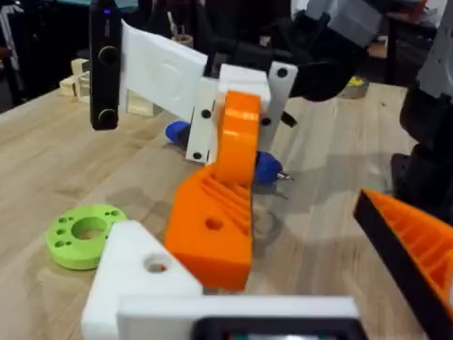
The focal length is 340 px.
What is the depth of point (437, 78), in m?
0.36
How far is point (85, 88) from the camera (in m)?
0.72
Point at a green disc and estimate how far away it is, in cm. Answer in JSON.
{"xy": [77, 234], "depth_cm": 38.7}
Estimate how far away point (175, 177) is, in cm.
49.8
